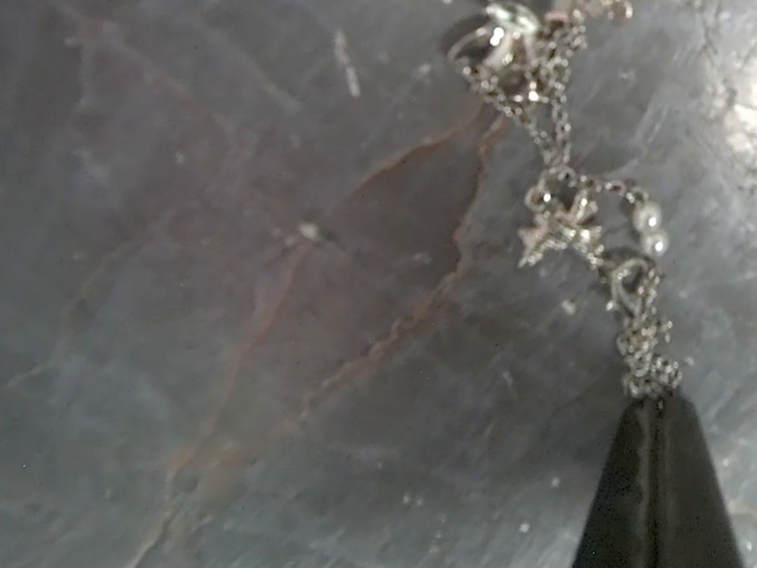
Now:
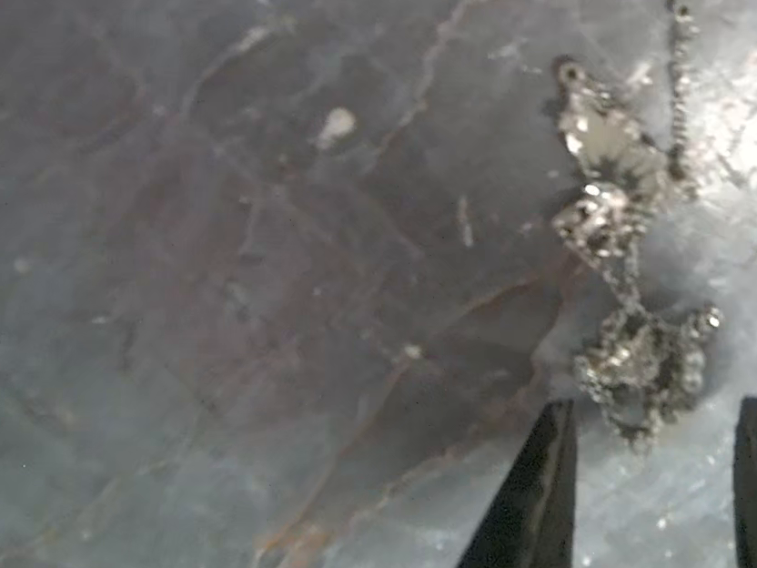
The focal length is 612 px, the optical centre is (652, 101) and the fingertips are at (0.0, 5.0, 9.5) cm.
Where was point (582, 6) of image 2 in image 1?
out of view
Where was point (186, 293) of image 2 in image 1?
[26, 163]
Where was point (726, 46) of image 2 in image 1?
out of view
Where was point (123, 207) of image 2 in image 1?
out of view
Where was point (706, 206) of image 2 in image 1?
[645, 35]
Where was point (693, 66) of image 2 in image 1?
out of view
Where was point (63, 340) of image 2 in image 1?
out of view
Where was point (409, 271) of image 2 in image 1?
[288, 130]
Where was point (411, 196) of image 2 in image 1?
[274, 32]
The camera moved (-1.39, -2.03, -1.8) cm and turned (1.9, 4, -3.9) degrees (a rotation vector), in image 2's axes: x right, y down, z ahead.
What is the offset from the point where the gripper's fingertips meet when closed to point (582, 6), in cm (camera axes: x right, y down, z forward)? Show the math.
Match in image 1: out of view, so can't triangulate
Estimated depth ≈ 8.2 cm
Right of the camera = (x - centre x) · depth / focal length = (582 - 652) · 8.2 / 612 = -0.9 cm
Down from the camera = (y - centre y) · depth / focal length = (6 - 101) · 8.2 / 612 = -1.3 cm
Offset = (right, down, depth) - fingertips = (-0.9, -1.3, 8.2) - (0.0, 5.0, 9.5) = (-0.9, -6.3, -1.3) cm
Between the fingers? no
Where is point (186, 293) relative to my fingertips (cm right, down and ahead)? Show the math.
Match in image 1: (26, 163)
Lens distortion: small
Without the rotation = (26, 163) rotated by (-1.9, -4, 3.9) degrees = (-74, 141)
Shift in x = -74 - 186 = -260 px
Pixels from centre = -74 - 652 = -726 px
Depth = (focal length · move right - pixels from centre · move ahead) / shift = (612 · (-1.39) - (-726) · (-1.8)) / (-260) = (-850.68 - 1306.8) / (-260) = -2157.48 / (-260) = 8.3 cm
Right of the camera ≈ -6.4 cm
Down from the camera ≈ 2.4 cm
Offset = (right, down, depth) - fingertips = (-6.4, 2.4, 8.3) - (0.0, 5.0, 9.5) = (-6.4, -2.6, -1.2) cm
Between the fingers? no
